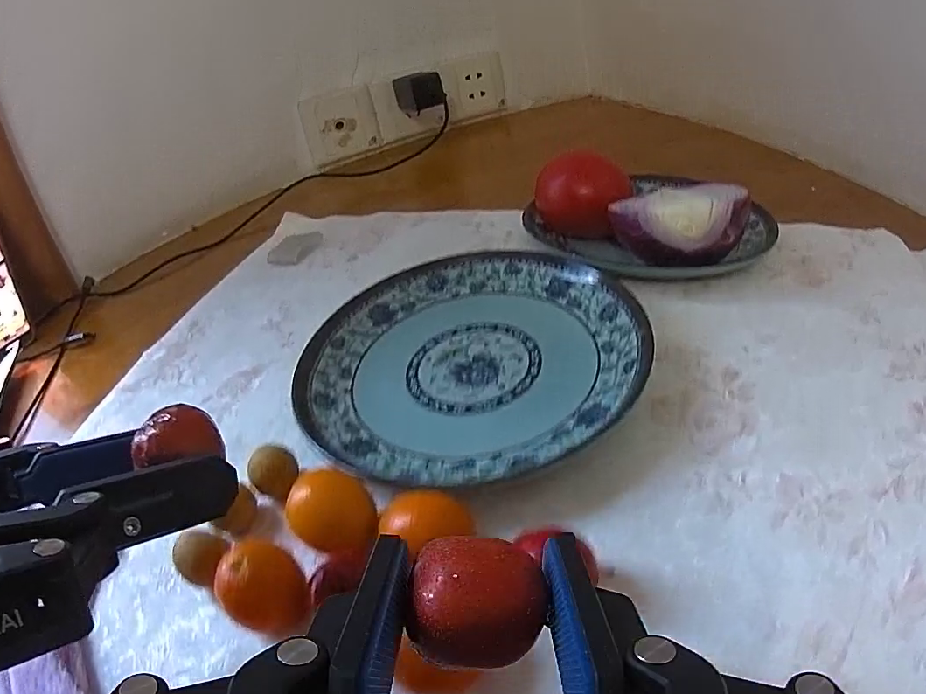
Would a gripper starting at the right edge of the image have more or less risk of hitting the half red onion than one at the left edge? More.
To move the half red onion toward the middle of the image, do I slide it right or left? Left.
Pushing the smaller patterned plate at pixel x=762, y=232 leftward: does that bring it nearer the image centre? Yes.
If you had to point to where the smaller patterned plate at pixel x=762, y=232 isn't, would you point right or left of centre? Left.
